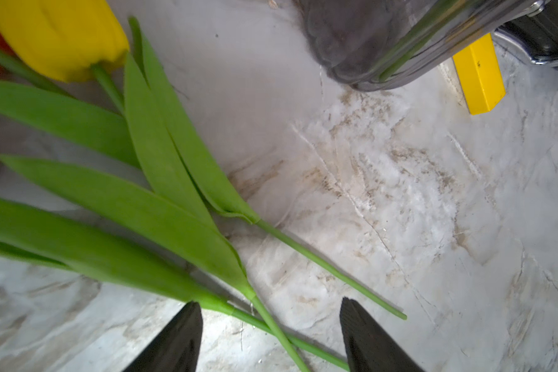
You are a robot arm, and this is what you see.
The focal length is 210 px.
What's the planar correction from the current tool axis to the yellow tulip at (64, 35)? 7.7 centimeters left, 10.2 centimeters up
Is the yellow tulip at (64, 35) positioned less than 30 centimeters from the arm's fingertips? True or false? true
